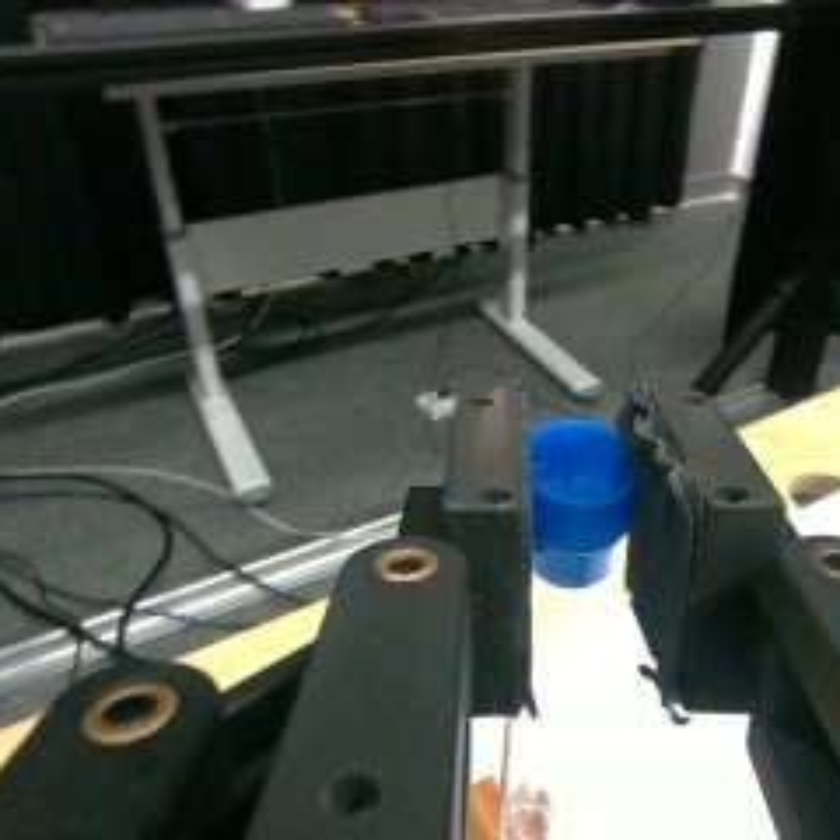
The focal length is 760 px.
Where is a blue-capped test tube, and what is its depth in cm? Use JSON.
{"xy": [579, 502], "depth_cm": 9.3}
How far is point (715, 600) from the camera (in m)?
0.076
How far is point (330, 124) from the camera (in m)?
1.831
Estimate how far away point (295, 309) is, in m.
2.008
